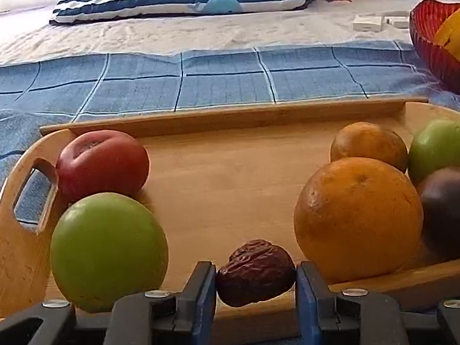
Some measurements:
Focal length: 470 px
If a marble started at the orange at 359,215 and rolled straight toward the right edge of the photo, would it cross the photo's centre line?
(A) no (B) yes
(A) no
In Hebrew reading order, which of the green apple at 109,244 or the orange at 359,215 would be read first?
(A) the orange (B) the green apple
(A) the orange
